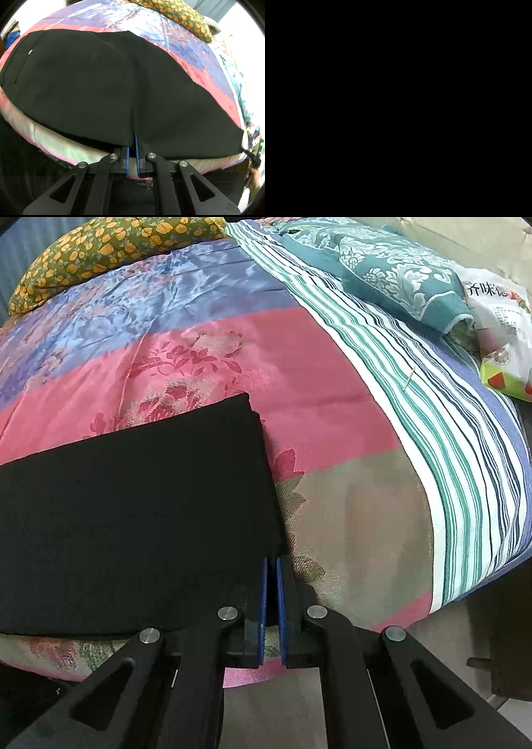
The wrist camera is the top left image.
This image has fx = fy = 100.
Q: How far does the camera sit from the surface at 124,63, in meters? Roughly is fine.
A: Approximately 0.16 m.
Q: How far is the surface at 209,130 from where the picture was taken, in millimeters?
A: Approximately 187 mm.
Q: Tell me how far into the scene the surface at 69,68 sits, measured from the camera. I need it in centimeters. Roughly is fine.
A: Approximately 13 cm.
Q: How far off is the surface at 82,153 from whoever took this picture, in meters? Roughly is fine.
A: Approximately 0.11 m.
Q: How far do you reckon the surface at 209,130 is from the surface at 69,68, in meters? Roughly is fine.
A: Approximately 0.31 m.
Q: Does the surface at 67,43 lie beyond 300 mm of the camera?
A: No.
